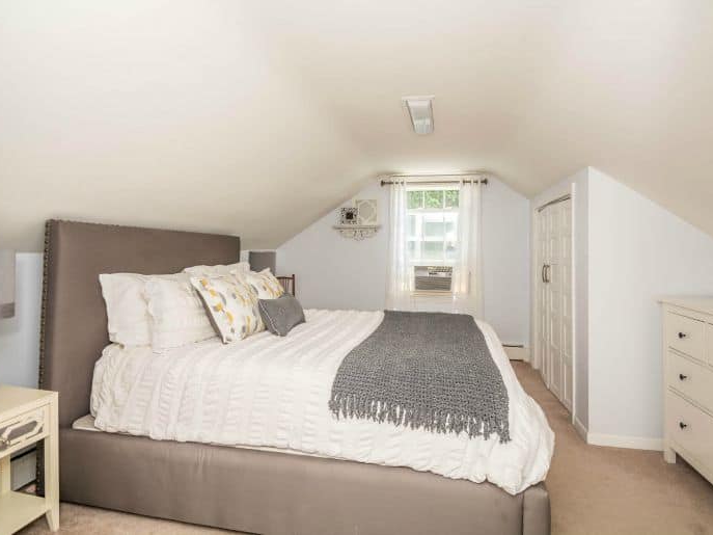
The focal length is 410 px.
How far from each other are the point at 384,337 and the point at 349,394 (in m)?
0.84

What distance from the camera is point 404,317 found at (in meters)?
3.26

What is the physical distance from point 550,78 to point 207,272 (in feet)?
7.80

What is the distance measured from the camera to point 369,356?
78.9 inches

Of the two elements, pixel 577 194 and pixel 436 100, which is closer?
pixel 436 100

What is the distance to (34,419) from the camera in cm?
169

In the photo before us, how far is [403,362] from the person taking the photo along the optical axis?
1.94 m

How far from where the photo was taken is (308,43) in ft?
6.09

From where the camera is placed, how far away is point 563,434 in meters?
2.88

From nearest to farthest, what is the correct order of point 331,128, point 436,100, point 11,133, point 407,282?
point 11,133
point 436,100
point 331,128
point 407,282

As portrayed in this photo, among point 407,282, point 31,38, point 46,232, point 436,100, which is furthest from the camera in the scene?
point 407,282

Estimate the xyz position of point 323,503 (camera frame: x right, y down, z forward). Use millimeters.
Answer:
(-138, 974, 1703)

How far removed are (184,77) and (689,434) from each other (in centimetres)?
312

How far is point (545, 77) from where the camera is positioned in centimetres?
213

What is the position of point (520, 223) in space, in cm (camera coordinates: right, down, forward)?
(192, -51, 485)

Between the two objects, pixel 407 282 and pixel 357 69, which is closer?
pixel 357 69

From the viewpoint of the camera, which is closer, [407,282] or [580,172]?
[580,172]

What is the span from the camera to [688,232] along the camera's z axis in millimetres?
2642

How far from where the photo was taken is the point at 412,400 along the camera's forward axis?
169cm

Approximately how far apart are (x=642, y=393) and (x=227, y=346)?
2.64 meters

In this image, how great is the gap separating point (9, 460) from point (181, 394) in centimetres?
88

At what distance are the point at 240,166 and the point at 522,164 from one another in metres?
2.48

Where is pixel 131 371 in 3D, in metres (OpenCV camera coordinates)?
(-1.09, 0.50, 1.99)
